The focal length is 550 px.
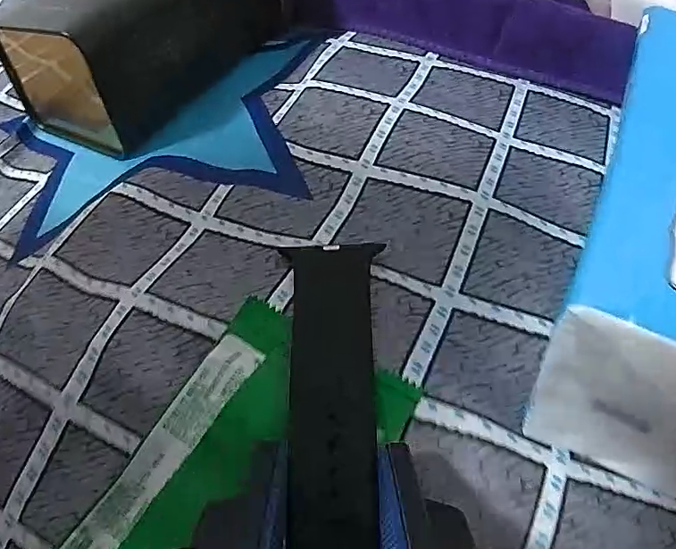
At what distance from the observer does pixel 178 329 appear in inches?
6.02

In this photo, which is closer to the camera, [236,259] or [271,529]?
[271,529]

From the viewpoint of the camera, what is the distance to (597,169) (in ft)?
0.619

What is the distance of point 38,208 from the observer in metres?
0.197

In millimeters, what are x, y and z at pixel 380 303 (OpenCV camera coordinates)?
(12, 8, 156)

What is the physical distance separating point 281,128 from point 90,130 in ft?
0.271

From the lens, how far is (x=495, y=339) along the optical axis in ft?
0.486

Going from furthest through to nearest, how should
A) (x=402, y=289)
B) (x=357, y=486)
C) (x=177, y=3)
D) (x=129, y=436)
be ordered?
(x=177, y=3) > (x=402, y=289) > (x=129, y=436) > (x=357, y=486)

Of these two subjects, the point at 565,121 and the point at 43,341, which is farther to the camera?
the point at 565,121

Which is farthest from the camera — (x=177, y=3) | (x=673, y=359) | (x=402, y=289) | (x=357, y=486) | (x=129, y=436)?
(x=177, y=3)

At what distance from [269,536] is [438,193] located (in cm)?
13.0

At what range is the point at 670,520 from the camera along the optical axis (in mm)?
108

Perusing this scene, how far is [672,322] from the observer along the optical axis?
0.273ft

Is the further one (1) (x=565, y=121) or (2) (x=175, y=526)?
(1) (x=565, y=121)

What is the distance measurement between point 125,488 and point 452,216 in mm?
128

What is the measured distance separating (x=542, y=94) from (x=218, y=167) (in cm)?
13.8

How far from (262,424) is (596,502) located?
0.085m

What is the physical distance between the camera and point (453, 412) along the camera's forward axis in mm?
132

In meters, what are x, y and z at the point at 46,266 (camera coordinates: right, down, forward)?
(-0.101, -0.004, 0.173)

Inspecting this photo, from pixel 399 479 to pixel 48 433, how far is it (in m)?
0.101

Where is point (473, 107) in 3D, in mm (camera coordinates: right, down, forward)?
(55, -69, 213)

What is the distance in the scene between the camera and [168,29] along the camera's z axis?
7.75 inches

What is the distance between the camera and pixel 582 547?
0.352 feet
